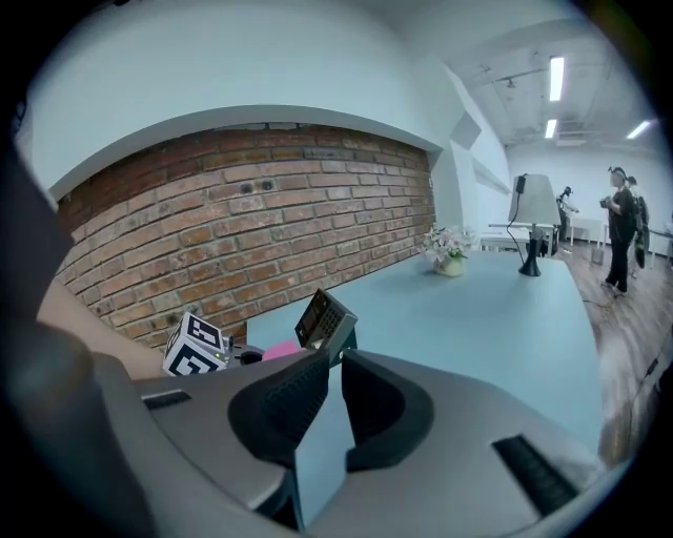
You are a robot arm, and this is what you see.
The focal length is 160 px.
- Measure point column 443, row 317 to point column 326, row 157, straight line. (in cm) Round it.
- 69 centimeters.
- Distance between point column 346, row 132 and point column 198, row 345 please
(in cm) Round it.
- 86 centimeters.
- Who's farther from the camera here, point column 326, row 157 or point column 198, row 345?
- Point column 326, row 157.
- What distance separates point column 346, row 132 from the camera in cm? Round it.
- 58 centimeters.
- Which is farther away in this picture, point column 284, row 251 or point column 474, row 218?
- Point column 474, row 218.
- Depth estimate for point column 278, row 240, please. (in cm) Round it.
- 54 centimeters.
